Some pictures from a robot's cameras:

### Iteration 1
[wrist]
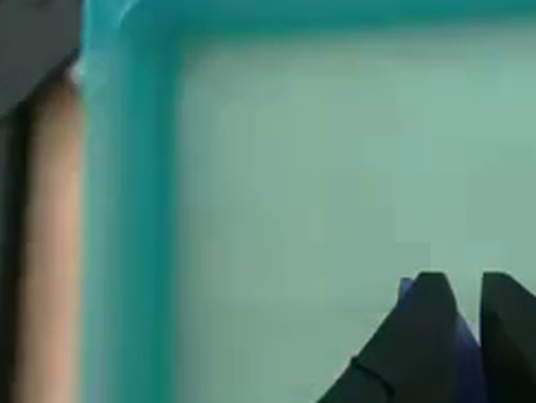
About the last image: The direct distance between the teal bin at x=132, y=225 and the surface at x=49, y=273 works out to 59 mm.
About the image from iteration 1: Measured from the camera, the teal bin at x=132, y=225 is 256 mm away.

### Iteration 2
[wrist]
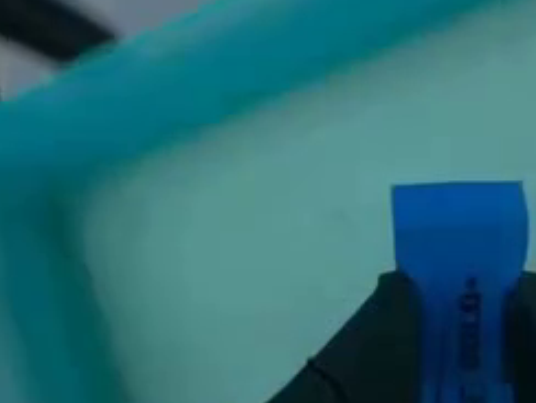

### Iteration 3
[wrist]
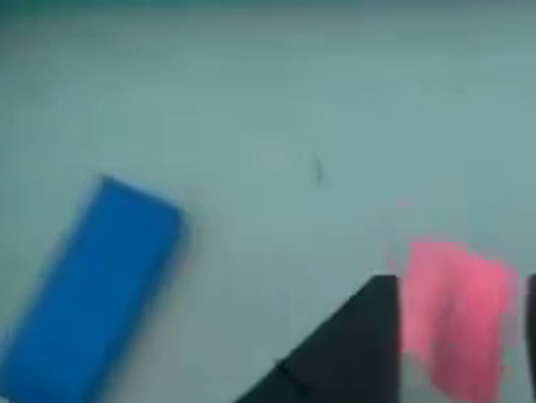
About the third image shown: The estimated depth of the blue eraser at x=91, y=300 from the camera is 160 mm.

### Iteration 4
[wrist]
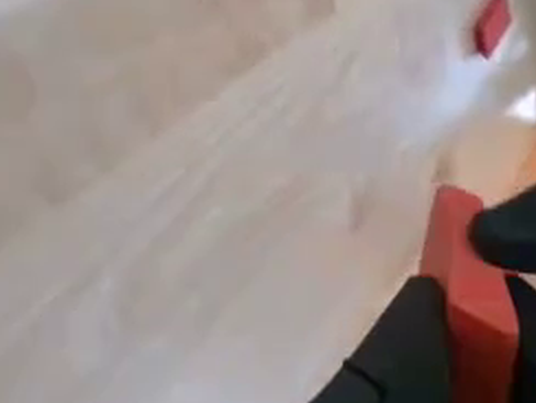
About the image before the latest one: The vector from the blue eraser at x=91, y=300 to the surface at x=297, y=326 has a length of 44 mm.
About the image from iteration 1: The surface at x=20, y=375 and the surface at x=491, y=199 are 189 mm apart.
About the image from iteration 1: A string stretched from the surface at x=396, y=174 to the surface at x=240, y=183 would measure 61 mm.
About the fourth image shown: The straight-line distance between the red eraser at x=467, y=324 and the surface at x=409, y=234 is 274 mm.
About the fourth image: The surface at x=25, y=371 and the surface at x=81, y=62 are 77 mm apart.
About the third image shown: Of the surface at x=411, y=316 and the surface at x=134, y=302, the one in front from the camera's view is the surface at x=411, y=316.
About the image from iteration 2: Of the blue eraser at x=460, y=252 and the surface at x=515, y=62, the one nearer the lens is the blue eraser at x=460, y=252.
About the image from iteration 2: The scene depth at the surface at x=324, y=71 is 225 mm.
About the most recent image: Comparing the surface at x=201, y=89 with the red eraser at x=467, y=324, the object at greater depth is the surface at x=201, y=89.
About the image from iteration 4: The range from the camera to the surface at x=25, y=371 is 189 mm.
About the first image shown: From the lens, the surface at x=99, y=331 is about 227 mm away.
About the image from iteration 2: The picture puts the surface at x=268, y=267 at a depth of 229 mm.
